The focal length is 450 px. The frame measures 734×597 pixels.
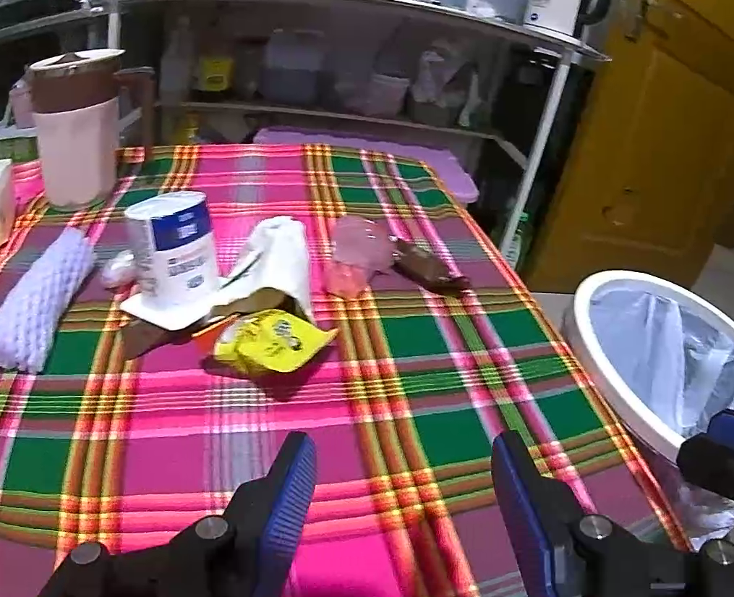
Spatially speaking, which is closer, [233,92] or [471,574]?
[471,574]

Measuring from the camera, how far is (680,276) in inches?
53.96

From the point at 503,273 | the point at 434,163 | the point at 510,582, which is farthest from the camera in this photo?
the point at 434,163

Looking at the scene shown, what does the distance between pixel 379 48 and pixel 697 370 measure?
1226mm

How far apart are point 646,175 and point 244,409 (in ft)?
4.260

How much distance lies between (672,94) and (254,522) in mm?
1347

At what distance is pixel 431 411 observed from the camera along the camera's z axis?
0.225m

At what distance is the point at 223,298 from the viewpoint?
0.818 ft

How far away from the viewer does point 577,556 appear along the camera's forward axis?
2.54 inches

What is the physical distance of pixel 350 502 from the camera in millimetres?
176

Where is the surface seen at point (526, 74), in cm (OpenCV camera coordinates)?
(46.5, -69.0, 116.7)

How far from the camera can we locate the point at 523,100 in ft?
3.809

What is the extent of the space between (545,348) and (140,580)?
10.59 inches

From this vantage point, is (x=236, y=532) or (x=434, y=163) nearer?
(x=236, y=532)

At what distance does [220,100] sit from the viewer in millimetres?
1111

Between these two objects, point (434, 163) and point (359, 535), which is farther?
point (434, 163)

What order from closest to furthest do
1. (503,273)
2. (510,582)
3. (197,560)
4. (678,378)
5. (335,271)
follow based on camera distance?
1. (197,560)
2. (510,582)
3. (335,271)
4. (503,273)
5. (678,378)

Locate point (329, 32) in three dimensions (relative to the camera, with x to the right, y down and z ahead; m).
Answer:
(-0.124, -0.771, 1.126)

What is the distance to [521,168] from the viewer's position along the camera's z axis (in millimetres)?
1127

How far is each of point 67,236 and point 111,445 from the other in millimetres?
158

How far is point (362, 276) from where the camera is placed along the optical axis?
0.313m

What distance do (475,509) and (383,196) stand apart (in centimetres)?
31.6

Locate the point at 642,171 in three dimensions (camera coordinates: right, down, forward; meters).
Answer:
(0.782, -0.380, 1.069)
